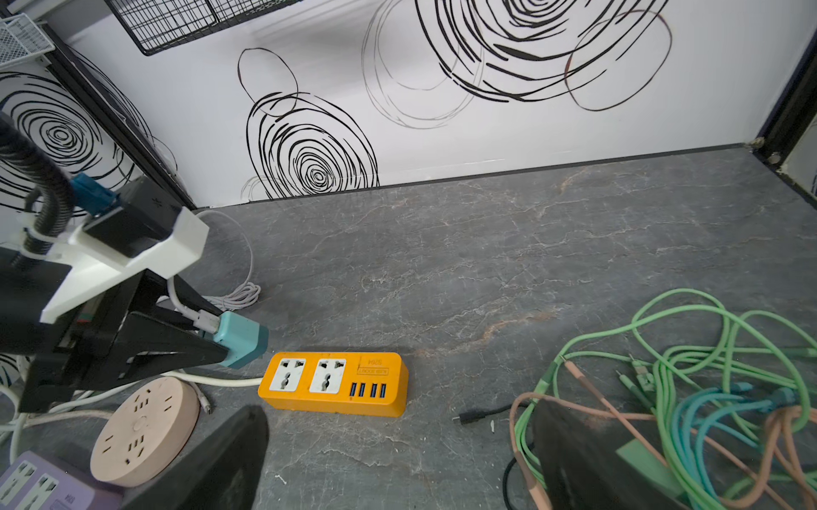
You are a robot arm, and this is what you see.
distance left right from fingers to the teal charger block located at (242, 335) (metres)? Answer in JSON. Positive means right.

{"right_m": -0.133}

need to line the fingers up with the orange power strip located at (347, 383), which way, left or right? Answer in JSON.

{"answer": "left"}

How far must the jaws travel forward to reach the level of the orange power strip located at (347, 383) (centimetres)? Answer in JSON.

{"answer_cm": 14.0}

